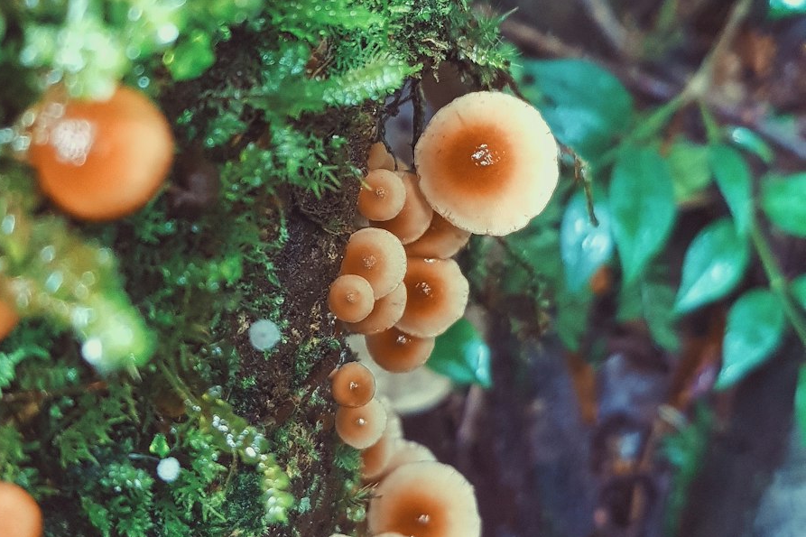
<question>Quick one: is the green leaf located at (641,208) under 1 cm wide?</question>
<answer>No</answer>
<question>How much does the green leaf located at (641,208) measure along its longest side in cm? Tell me briefly.</question>
<answer>About 4.2 cm, I think.</answer>
<question>Estimate the camera's range to the green leaf located at (641,208). Measure in cm. Tell me briefly.</question>
<answer>Roughly 37.0 cm from the viewpoint.</answer>
